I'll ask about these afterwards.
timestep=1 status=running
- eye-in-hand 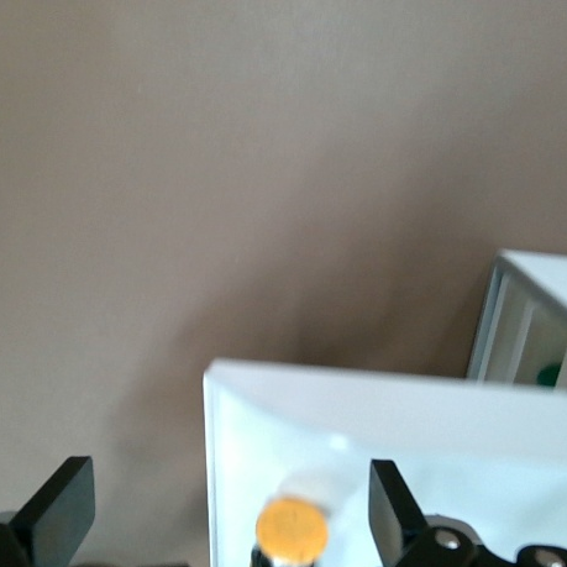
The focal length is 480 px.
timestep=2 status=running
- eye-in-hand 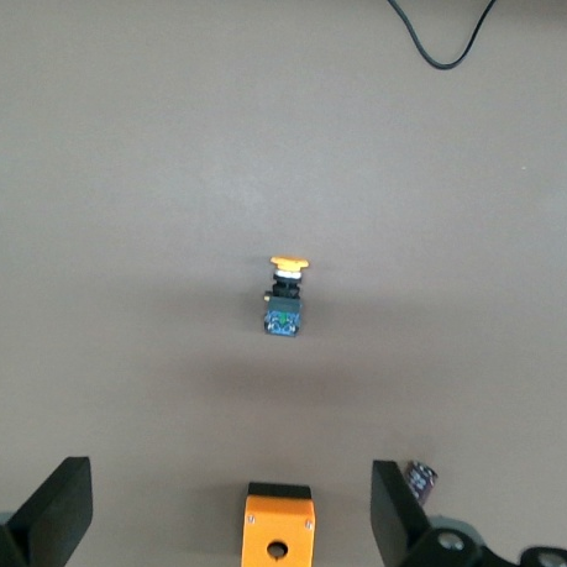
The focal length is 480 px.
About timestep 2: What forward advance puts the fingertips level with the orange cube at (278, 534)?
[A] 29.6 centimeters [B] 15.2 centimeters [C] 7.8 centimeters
[A]
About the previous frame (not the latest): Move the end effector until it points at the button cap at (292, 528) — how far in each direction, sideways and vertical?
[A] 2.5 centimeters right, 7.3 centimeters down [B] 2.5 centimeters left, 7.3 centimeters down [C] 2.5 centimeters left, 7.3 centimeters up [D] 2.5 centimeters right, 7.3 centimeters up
[A]
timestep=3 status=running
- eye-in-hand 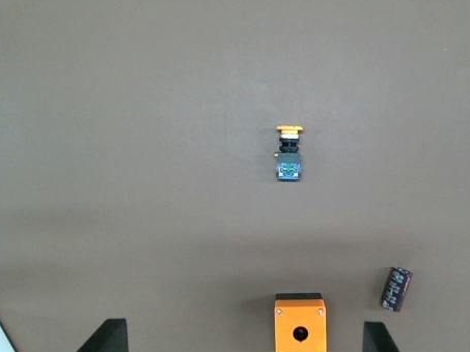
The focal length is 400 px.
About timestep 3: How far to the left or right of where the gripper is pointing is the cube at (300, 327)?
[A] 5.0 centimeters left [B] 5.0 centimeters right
[B]
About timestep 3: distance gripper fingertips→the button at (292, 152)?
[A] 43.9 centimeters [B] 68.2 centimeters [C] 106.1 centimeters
[A]
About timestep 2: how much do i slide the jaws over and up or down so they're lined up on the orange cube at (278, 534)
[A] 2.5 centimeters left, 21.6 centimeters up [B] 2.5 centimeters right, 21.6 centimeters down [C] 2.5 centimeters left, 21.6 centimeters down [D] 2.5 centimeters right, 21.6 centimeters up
[B]
